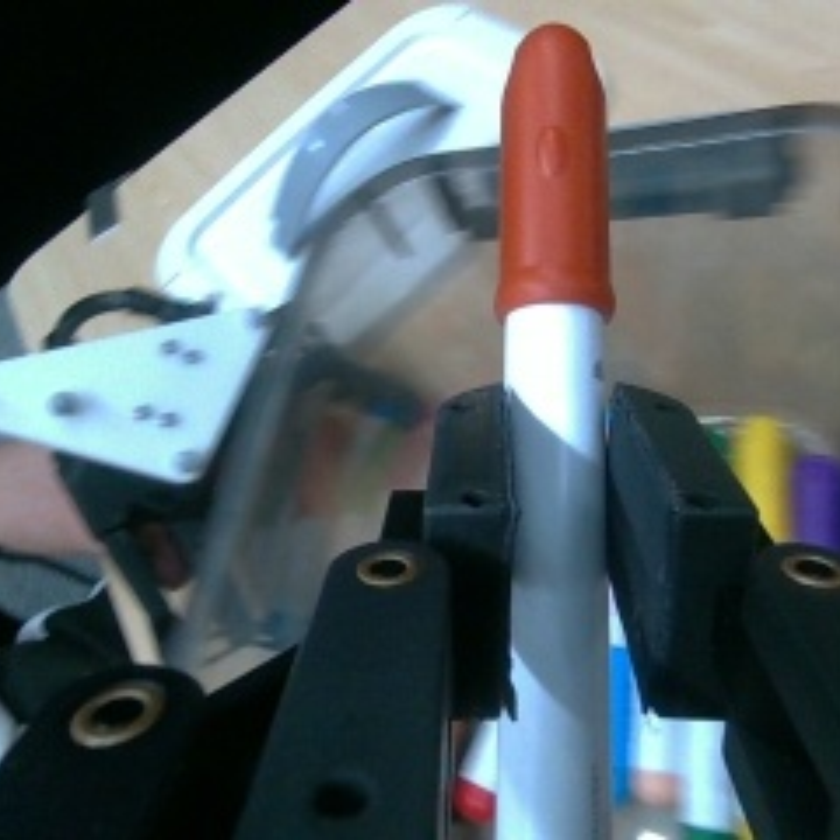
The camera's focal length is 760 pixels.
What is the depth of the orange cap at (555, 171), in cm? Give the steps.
True span ≈ 1.7 cm
Edge pixels: (502, 171), (607, 171)
Span in the image = 607 − 502 = 105 px
Distance = focal length × true span ÷ span in the image = 760 × 1.7 ÷ 105 = 12.3 cm
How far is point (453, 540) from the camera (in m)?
0.08
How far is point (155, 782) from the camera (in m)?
0.05
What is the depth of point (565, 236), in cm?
11.6
